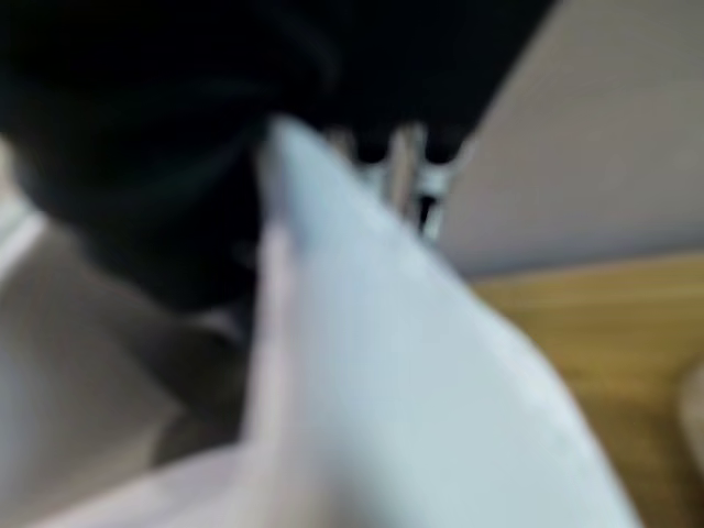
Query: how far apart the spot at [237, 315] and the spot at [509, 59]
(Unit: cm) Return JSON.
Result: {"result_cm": 13.0}
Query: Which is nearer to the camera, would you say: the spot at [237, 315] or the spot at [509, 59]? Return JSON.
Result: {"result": "spot at [509, 59]"}
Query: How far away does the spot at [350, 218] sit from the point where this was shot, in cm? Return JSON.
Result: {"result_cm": 12.1}
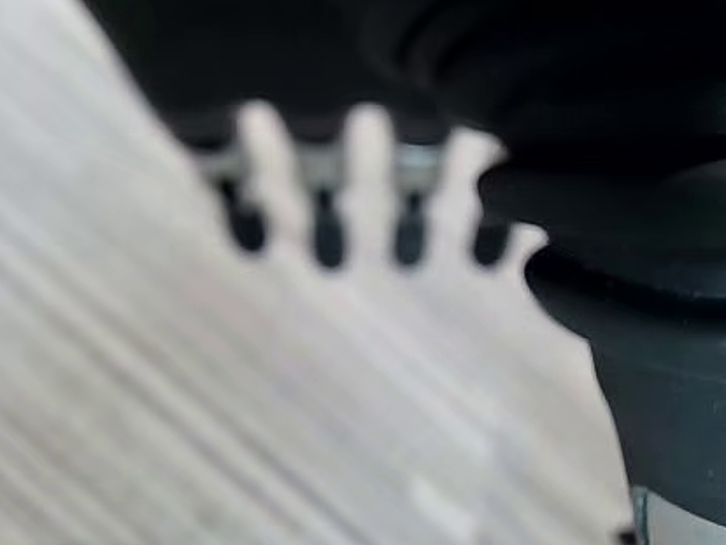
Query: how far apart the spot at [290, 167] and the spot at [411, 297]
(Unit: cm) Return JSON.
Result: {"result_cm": 12.4}
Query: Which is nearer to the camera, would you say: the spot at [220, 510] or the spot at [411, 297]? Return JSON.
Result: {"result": "spot at [220, 510]"}
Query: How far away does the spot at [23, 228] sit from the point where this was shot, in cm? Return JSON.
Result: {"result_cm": 33.8}
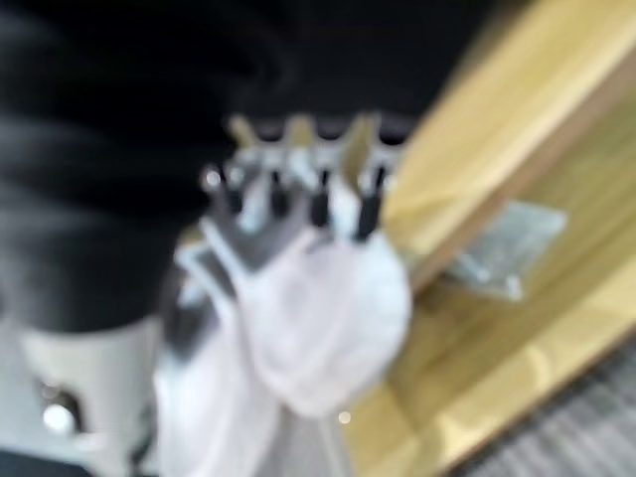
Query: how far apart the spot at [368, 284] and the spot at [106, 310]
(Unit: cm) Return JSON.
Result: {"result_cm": 11.2}
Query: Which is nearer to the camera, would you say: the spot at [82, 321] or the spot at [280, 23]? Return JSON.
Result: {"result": "spot at [280, 23]"}
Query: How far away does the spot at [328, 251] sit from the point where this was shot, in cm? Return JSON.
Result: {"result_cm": 16.3}
